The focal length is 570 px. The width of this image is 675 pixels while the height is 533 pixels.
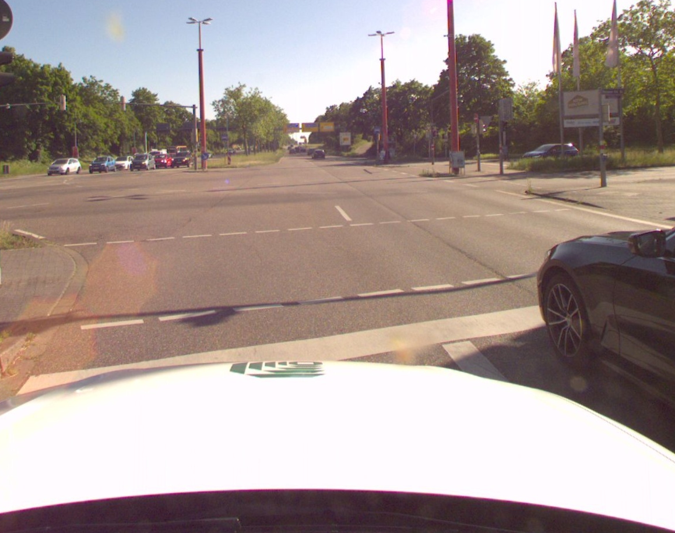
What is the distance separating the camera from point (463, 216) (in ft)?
42.9

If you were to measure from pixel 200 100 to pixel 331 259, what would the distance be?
4118cm

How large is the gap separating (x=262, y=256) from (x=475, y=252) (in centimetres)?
314

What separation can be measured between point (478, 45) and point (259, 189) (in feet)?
169

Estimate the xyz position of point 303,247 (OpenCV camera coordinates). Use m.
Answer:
(-0.59, -0.31, 9.22)

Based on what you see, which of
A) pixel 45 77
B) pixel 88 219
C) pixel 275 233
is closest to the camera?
pixel 275 233

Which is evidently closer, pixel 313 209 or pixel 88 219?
pixel 88 219

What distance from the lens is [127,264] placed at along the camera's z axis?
7.84m

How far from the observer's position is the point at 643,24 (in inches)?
1473

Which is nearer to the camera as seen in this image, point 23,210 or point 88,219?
point 88,219

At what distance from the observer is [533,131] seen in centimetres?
6809

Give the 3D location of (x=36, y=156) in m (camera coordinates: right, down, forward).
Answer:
(-36.26, -12.49, 63.06)

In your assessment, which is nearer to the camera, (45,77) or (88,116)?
(45,77)

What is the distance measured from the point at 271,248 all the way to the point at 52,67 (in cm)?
6408

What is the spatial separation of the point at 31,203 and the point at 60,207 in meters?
2.49

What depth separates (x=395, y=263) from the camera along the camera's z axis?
312 inches

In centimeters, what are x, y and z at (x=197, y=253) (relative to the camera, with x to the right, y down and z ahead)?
(-221, -21, 882)

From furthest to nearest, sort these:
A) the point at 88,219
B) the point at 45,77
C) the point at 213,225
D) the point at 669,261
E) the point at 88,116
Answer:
1. the point at 88,116
2. the point at 45,77
3. the point at 88,219
4. the point at 213,225
5. the point at 669,261

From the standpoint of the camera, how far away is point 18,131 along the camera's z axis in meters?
58.8

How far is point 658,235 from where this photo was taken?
11.3ft

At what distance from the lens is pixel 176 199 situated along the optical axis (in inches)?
701

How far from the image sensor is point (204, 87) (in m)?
45.3

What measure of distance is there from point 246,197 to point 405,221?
727 cm
